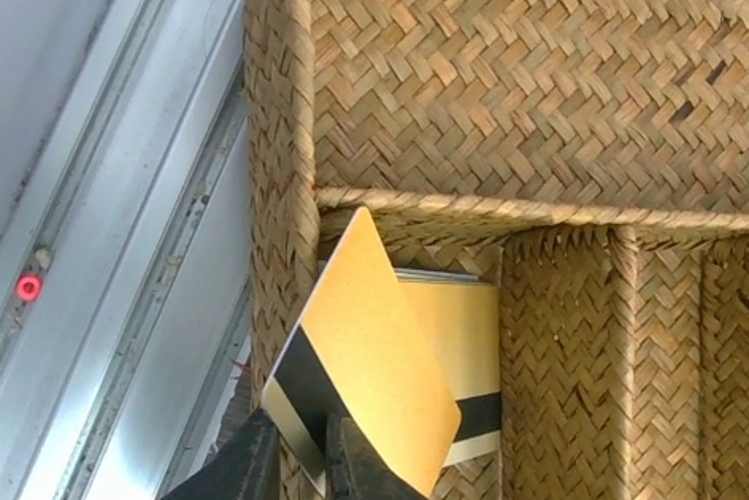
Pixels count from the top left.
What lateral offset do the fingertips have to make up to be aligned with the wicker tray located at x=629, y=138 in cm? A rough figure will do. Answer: Right: 12cm.
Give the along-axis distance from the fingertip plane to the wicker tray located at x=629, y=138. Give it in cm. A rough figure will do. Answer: About 13cm.
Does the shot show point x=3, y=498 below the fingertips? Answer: Yes.
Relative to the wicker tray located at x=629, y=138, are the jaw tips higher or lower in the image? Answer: Lower.
